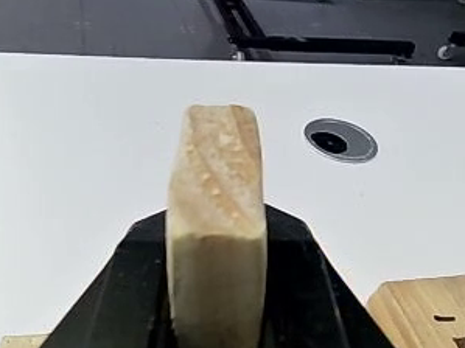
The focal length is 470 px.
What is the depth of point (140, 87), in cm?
39.6
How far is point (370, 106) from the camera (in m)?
0.427
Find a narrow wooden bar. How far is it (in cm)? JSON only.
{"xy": [216, 176], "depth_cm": 7.0}
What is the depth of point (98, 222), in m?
0.275
